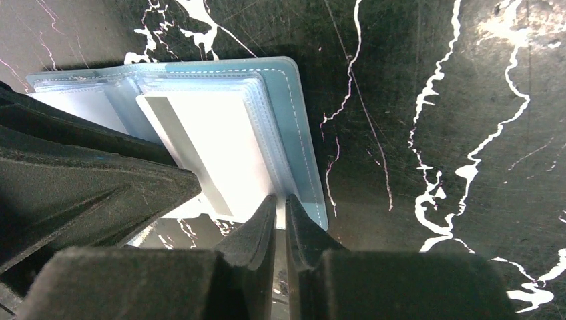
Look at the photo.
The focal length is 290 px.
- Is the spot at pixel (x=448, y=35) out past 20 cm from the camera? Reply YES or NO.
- NO
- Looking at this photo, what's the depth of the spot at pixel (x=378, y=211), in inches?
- 5.6 in or so.
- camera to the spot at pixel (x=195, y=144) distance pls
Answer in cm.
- About 13.7 cm from the camera.
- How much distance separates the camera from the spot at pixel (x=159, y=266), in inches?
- About 1.3 in.
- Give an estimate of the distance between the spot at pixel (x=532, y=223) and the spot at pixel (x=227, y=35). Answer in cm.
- About 14.2 cm.
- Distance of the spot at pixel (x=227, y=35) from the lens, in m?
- 0.107 m from the camera.
